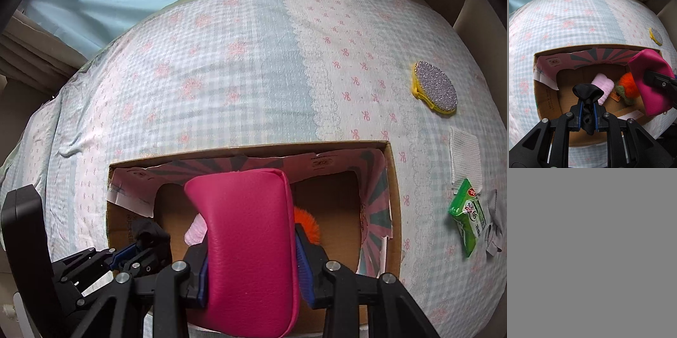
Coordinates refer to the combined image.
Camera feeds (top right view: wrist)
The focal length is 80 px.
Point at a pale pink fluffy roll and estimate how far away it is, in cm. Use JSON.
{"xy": [604, 85], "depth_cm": 18.1}
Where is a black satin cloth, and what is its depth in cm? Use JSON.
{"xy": [588, 94], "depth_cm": 10.0}
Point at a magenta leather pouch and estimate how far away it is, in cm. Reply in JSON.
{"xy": [650, 97], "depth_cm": 8.0}
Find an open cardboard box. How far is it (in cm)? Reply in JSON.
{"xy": [546, 102], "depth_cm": 13.5}
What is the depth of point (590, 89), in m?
0.102
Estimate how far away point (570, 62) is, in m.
0.170
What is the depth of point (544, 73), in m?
0.140
